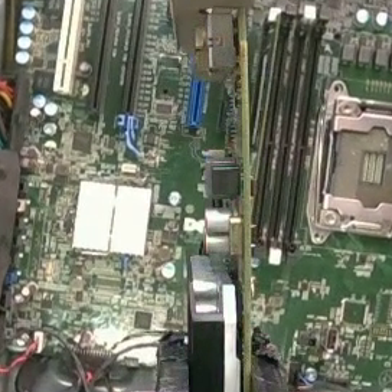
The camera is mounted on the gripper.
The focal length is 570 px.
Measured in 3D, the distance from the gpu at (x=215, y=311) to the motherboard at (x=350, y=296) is 246mm.
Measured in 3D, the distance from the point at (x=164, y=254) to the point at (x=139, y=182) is 48mm.
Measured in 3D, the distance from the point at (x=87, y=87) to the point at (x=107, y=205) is 75mm.
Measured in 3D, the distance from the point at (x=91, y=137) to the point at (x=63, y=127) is 18mm.
